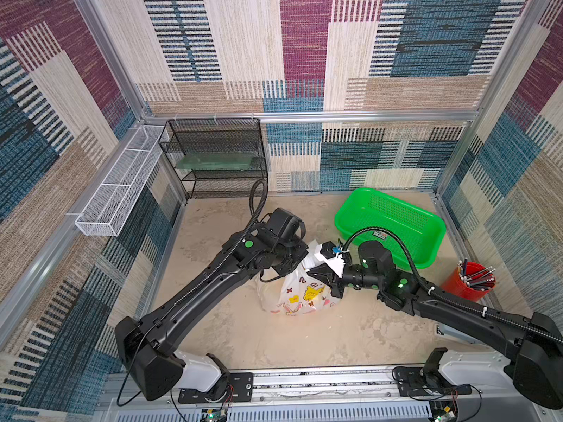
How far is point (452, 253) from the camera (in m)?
1.04
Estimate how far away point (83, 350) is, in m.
0.69
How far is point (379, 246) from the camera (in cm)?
59.7
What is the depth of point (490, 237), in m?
0.95
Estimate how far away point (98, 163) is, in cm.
75.8
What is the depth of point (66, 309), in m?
0.65
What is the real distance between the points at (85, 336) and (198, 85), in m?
0.80
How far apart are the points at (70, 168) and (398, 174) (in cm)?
114.7
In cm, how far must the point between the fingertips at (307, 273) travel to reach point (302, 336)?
25.0
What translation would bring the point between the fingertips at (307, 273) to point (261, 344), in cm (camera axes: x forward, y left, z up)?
10.1, 14.0, -24.0
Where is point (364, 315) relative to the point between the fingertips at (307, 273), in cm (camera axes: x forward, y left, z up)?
15.0, -19.1, -16.8
